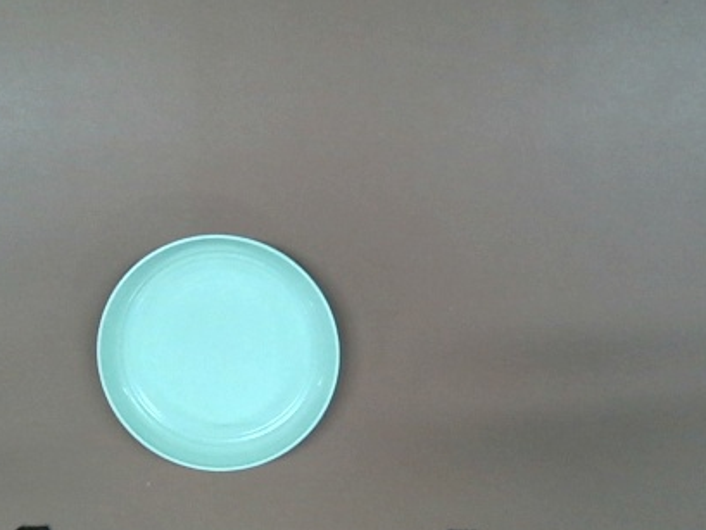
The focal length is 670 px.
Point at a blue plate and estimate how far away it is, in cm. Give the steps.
Pixel: (216, 342)
Opposite edges: (97, 353), (339, 353)
Size in pixels = 339 − 97 = 242 px
Actual size ≈ 19.9 cm
Distance = focal length × actual size ÷ size in pixels = 670 × 19.9 ÷ 242 = 55.1 cm
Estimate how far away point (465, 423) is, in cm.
57.9
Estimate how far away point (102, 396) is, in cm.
58.0
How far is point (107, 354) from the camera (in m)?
0.553
